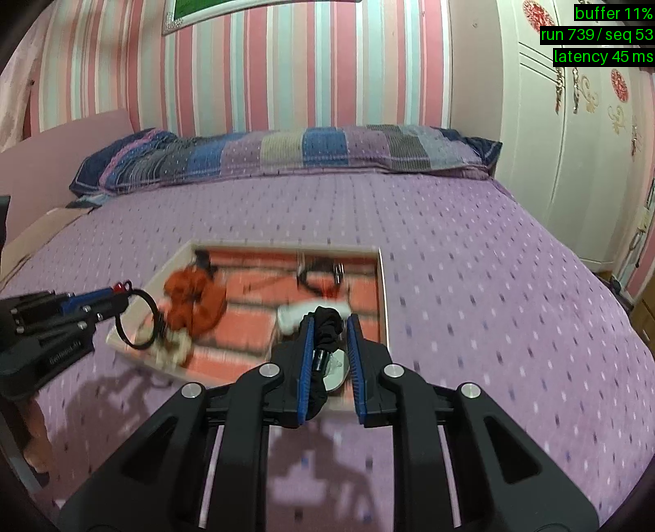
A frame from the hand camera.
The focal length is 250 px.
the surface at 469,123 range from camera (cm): 101
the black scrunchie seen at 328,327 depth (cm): 13
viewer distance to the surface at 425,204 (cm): 61
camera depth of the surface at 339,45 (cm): 107
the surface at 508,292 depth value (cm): 32
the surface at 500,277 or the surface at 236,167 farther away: surface at 236,167
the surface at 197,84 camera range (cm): 120
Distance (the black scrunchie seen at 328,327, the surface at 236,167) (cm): 91
